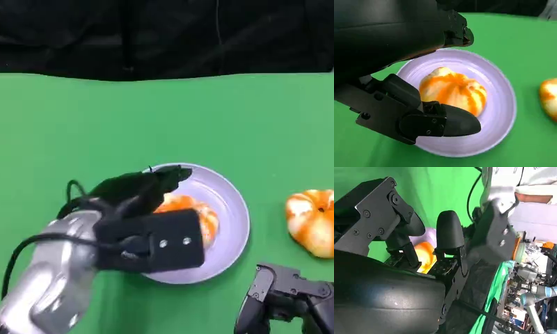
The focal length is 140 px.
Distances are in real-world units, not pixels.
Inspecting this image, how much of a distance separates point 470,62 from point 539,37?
0.26 meters

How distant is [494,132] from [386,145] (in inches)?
5.97

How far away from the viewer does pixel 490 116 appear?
0.22m

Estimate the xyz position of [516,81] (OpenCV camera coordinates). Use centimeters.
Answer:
(13.9, -0.6, 27.6)

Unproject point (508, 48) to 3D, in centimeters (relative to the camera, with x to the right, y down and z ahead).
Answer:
(15.2, -8.9, 34.3)

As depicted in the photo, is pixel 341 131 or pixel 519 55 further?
pixel 519 55

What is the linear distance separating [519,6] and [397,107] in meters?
0.78

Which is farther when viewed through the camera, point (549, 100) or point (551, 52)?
point (551, 52)

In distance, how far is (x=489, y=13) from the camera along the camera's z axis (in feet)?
2.23

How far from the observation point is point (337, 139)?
186mm

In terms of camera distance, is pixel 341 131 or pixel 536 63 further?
pixel 536 63

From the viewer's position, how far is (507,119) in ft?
0.68

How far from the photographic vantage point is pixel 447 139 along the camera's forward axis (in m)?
0.19

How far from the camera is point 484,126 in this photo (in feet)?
0.67

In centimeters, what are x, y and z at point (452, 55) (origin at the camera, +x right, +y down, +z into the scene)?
(1.1, -5.8, 28.4)

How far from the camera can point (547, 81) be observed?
0.832 ft

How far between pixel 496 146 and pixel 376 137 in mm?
169

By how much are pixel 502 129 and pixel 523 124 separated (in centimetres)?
5.1

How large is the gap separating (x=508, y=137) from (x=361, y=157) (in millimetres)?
205

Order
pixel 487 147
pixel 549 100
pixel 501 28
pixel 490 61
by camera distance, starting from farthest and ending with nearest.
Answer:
1. pixel 501 28
2. pixel 490 61
3. pixel 549 100
4. pixel 487 147

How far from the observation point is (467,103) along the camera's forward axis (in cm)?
19.4

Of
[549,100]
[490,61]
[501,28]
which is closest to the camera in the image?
[549,100]

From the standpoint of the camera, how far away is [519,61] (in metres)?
0.32
